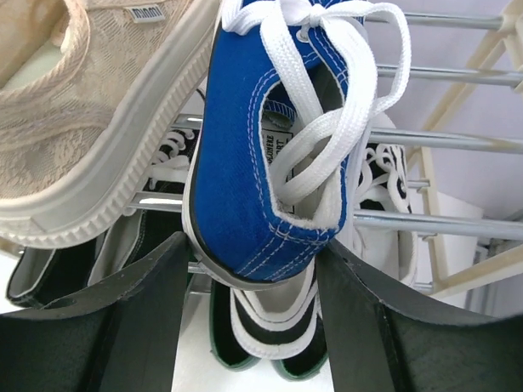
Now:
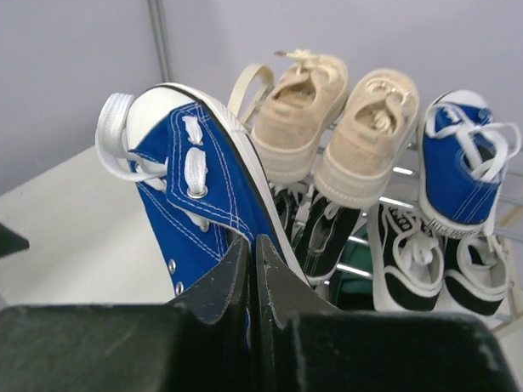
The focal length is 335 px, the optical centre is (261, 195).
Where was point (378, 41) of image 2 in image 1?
out of view
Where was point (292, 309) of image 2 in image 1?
on the gripper
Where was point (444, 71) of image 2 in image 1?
out of view
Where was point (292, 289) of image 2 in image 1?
on the gripper
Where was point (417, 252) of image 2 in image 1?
hidden
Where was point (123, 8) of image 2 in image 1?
out of view
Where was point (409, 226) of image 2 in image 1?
hidden
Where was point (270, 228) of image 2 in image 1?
moved
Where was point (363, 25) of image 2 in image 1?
out of view
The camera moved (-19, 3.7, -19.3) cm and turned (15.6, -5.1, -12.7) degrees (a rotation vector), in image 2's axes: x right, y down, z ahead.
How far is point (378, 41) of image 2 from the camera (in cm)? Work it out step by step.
Match in image 1: out of view, so can't triangulate
Depth ≈ 60.2 cm
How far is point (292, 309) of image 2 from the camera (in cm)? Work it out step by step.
Match in image 1: it moves with the camera, so can't triangulate
Depth ≈ 7.1 cm
